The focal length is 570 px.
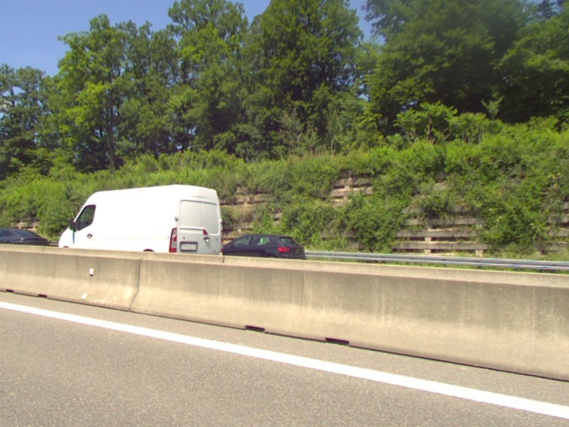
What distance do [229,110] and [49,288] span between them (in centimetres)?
4866

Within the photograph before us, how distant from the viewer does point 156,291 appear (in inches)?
334

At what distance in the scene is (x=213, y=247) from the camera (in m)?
13.2

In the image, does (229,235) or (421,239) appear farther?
(421,239)

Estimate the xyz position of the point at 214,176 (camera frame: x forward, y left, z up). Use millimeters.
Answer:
(39019, 4846, 2495)

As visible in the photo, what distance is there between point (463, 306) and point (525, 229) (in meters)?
23.0

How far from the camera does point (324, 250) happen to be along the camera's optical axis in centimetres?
1986

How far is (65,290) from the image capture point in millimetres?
9550

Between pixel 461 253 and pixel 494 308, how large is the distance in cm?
2196

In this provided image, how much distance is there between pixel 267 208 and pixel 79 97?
58.0m

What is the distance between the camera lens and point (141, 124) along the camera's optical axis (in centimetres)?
6097

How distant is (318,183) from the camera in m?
34.2

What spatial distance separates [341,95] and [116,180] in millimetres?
22256

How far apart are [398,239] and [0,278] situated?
2318 cm

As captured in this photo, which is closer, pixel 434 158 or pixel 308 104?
pixel 434 158

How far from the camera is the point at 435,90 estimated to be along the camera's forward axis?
4649cm

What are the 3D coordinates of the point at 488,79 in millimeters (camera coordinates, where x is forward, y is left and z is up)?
(44095, -14617, 9464)

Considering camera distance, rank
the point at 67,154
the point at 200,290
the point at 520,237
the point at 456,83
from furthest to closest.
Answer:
1. the point at 67,154
2. the point at 456,83
3. the point at 520,237
4. the point at 200,290

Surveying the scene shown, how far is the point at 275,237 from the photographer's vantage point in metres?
14.1

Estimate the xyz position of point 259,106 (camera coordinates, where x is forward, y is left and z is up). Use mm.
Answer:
(53400, 2434, 9755)

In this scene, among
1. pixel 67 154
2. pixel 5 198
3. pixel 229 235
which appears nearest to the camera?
pixel 229 235

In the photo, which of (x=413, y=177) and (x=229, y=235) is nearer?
(x=229, y=235)

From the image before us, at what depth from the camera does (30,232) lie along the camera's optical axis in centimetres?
4963
